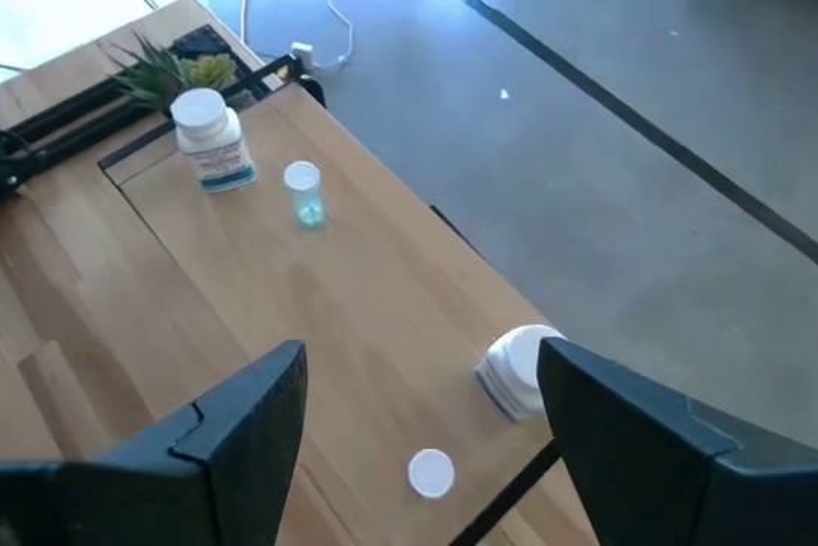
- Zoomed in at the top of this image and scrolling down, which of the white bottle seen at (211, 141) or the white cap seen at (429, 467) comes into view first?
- the white bottle
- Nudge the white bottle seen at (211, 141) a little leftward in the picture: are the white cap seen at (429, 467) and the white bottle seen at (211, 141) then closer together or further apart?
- further apart
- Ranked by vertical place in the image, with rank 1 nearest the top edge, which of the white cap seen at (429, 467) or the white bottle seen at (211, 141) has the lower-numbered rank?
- the white bottle
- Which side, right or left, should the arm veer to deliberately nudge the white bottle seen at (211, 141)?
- left
